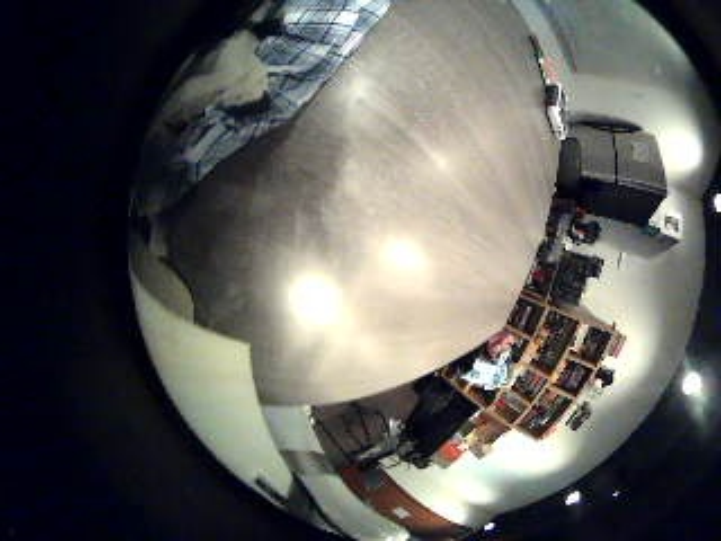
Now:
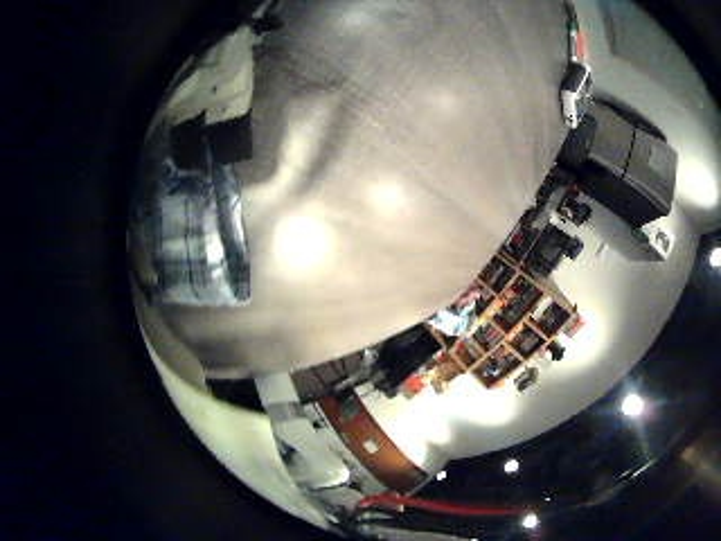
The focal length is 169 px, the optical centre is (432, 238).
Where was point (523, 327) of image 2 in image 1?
[566, 364]
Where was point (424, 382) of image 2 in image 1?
[462, 447]
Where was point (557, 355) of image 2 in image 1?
[607, 379]
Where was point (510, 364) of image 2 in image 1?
[559, 407]
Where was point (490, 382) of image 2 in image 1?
[539, 433]
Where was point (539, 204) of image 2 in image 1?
[550, 236]
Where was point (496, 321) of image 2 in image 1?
[535, 366]
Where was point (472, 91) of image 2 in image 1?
[497, 99]
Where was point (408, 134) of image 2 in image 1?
[471, 114]
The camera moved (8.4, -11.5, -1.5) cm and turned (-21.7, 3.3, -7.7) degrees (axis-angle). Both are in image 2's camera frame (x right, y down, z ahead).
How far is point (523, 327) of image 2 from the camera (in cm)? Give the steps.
Match in image 1: (566, 364)
Lens distortion: too large to triangulate
Estimated depth ≈ 171.3 cm
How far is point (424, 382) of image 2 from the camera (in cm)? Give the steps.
Match in image 1: (462, 447)
Lens distortion: too large to triangulate
Estimated depth ≈ 220.6 cm
